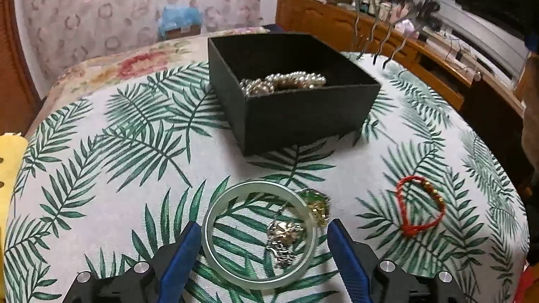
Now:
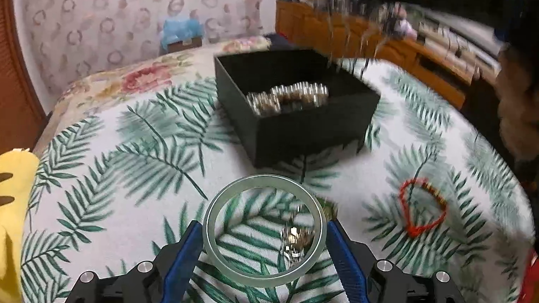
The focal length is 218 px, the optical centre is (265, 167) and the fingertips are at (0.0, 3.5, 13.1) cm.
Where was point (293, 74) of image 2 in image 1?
[289, 60]
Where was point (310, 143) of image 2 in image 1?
[304, 132]
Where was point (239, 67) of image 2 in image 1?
[232, 49]
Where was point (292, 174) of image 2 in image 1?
[283, 164]
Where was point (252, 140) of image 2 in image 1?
[242, 124]
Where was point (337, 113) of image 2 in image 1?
[333, 102]
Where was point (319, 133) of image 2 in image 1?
[314, 122]
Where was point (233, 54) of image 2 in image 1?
[227, 36]
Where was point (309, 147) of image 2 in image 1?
[302, 136]
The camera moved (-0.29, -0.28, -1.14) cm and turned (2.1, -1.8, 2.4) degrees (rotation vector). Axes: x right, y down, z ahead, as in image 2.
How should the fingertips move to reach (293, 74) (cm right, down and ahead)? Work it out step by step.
Same point in image 1: (289, 60)
Lens distortion: small
Corrected for the turn = (289, 60) rotated by (-2.1, 1.8, -2.4) degrees = (291, 68)
Parallax in y = 68 - 74 = -6 px, too small to triangulate
Depth by eye ~ 26.1 cm
Right of the camera ~ 3.6 cm
Down from the camera ~ -12.1 cm
From the fingertips = (right, down, depth) - fingertips = (3.6, -12.1, 26.1) - (0.0, 3.5, 13.1) = (3.6, -15.6, 13.0) cm
If I closed now, would that point be between the fingertips? no
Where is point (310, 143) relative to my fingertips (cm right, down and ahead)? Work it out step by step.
Same point in image 1: (304, 132)
Lens distortion: small
Corrected for the turn = (304, 132) rotated by (-2.1, 1.8, -2.4) degrees = (310, 138)
Parallax in y = 138 - 143 = -5 px, too small to triangulate
Depth by eye ~ 18.5 cm
Right of the camera = (x - centre x) * depth / focal length = (310 - 265) * 18.5 / 218 = 3.8 cm
Down from the camera = (y - centre y) * depth / focal length = (143 - 167) * 18.5 / 218 = -2.0 cm
From the fingertips = (right, down, depth) - fingertips = (3.8, -2.0, 18.5) - (0.0, 3.5, 13.1) = (3.8, -5.5, 5.4) cm
If I closed now, would that point be between the fingertips? no
